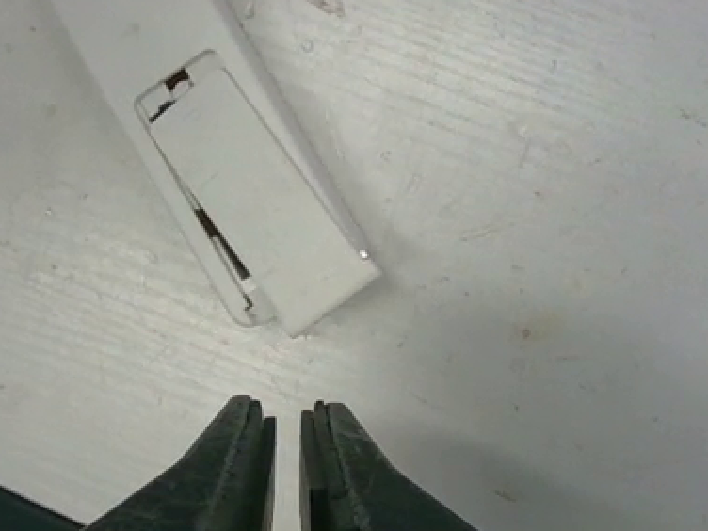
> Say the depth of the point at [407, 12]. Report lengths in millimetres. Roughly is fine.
206
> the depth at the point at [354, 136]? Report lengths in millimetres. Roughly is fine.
209
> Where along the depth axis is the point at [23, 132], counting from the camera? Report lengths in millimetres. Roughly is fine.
221
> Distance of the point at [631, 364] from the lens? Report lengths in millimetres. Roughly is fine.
203
